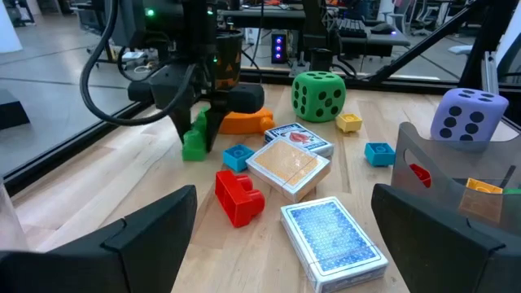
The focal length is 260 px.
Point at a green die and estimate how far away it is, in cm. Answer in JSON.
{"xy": [319, 85], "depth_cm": 47.4}
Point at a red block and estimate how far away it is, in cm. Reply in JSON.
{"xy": [241, 199], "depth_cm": 27.8}
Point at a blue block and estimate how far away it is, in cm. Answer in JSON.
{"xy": [236, 155], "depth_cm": 36.7}
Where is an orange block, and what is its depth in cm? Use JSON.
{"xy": [239, 123], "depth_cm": 46.0}
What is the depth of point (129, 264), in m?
0.063
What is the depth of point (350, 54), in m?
1.129
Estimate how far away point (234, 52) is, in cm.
58.1
